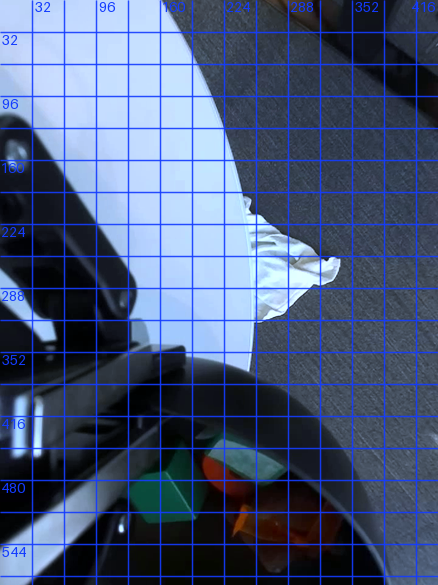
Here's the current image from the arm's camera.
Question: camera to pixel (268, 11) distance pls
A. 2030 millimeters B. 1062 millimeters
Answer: B.

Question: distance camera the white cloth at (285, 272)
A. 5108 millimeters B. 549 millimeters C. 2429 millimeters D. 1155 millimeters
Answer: D.

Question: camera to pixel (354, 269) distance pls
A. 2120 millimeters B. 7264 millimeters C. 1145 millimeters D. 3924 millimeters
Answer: C.

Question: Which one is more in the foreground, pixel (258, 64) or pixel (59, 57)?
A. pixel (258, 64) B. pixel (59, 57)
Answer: B.

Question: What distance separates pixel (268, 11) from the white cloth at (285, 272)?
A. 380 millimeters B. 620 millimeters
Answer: B.

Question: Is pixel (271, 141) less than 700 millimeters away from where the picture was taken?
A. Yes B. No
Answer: B.

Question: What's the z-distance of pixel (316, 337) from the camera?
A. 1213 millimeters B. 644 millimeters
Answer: A.

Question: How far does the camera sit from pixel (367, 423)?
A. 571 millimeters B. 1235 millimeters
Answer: B.

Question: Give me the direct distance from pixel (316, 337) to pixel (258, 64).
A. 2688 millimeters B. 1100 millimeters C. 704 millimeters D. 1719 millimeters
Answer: C.

